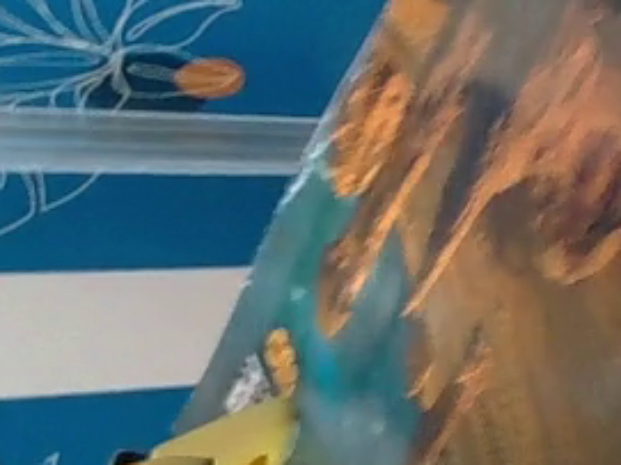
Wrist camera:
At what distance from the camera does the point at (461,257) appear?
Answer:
~13.0 centimeters
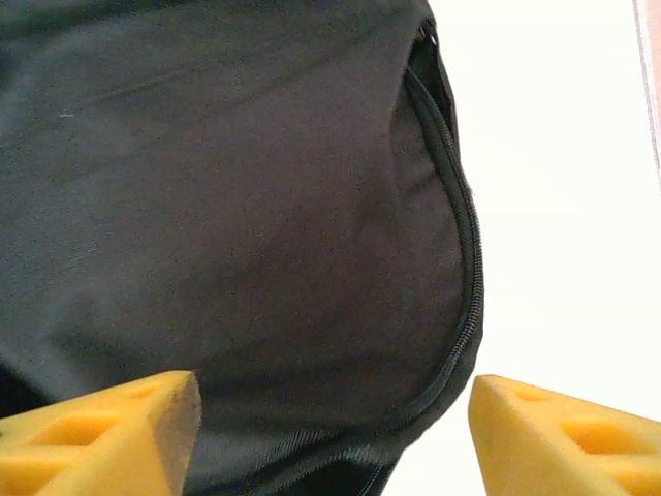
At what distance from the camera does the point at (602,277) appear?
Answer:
~33.2 centimeters
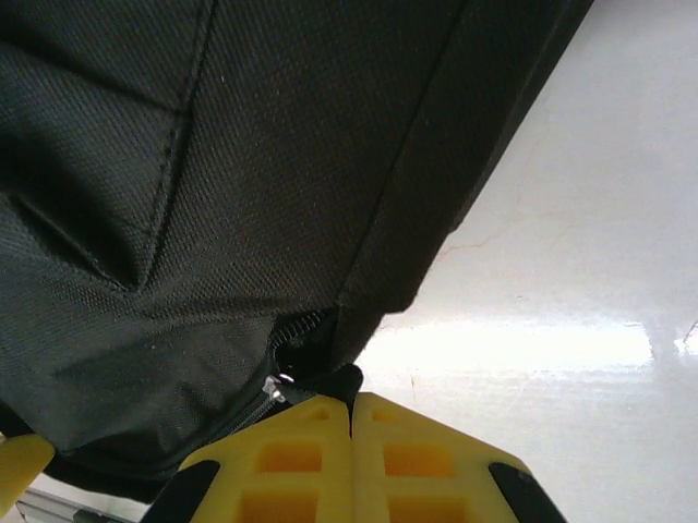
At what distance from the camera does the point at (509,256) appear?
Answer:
~18.9 centimeters
